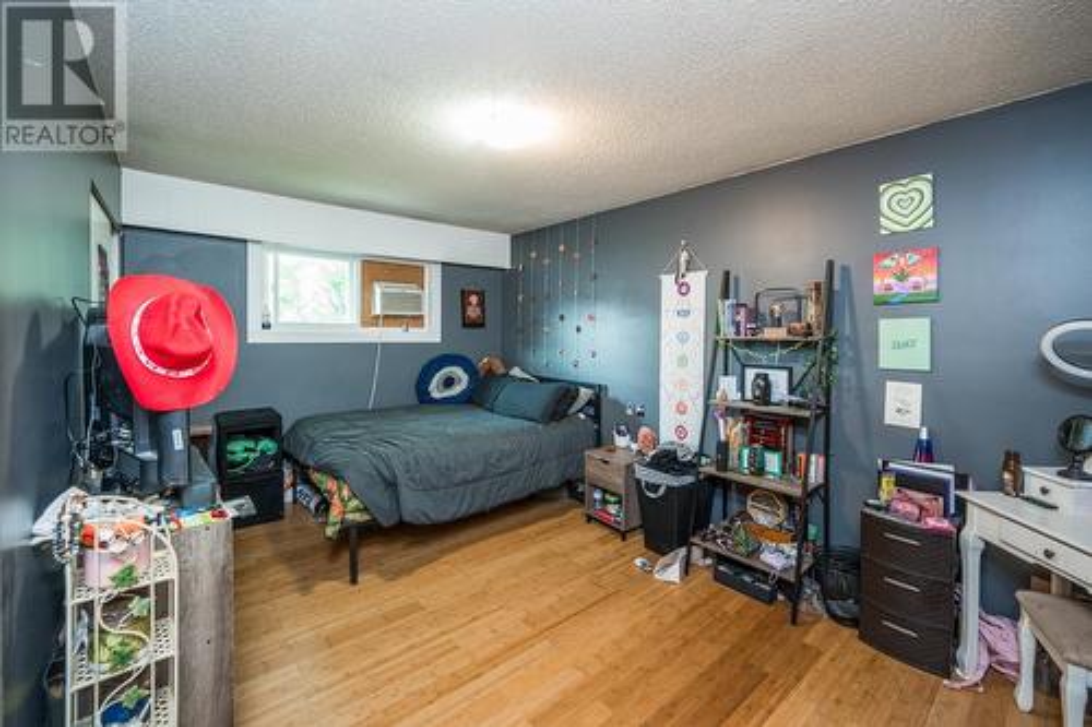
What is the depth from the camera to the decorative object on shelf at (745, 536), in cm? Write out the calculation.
Opposite edges: (738, 511), (749, 556)
Physical size across the line of sight ≈ 25.7 cm
Size in the image = sqrt((749 - 738)^2 + (556 - 511)^2) = 46 px
Focal length ≈ 460 px
Distance = focal length * physical size / size in the image = 460 * 25.7 / 46 = 257.0 cm
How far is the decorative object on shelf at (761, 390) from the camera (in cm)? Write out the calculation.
Opposite edges: (761, 372), (761, 405)
Physical size across the line of sight ≈ 18.7 cm
Size in the image = 405 - 372 = 33 px
Distance = focal length * physical size / size in the image = 460 * 18.7 / 33 = 260.7 cm
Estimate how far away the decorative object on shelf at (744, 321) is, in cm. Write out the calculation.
Opposite edges: (745, 303), (745, 337)
Physical size across the line of sight ≈ 20.4 cm
Size in the image = 337 - 303 = 34 px
Distance = focal length * physical size / size in the image = 460 * 20.4 / 34 = 276.0 cm
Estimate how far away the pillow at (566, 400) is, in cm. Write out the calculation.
Opposite edges: (573, 384), (556, 421)
Physical size across the line of sight ≈ 32.6 cm
Size in the image = sqrt((573 - 556)^2 + (421 - 384)^2) = 41 px
Distance = focal length * physical size / size in the image = 460 * 32.6 / 41 = 365.8 cm
